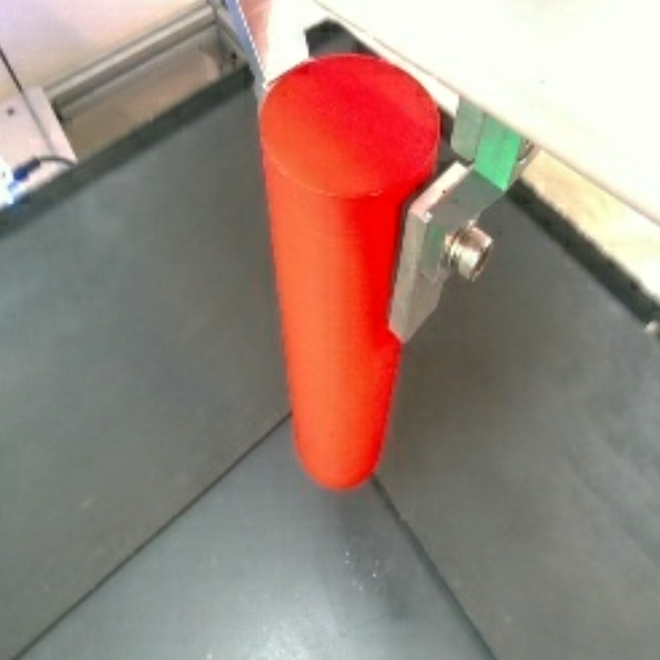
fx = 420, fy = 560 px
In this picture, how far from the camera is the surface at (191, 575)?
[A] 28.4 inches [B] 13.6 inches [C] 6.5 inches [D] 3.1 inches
B
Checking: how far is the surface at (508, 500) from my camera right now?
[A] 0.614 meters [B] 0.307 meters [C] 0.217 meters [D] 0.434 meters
B
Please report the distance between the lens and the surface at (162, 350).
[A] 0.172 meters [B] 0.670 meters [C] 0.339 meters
C
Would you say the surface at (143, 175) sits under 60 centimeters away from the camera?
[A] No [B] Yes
B
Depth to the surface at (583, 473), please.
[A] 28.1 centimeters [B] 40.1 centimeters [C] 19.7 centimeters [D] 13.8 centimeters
A
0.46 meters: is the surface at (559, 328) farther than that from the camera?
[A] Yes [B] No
B
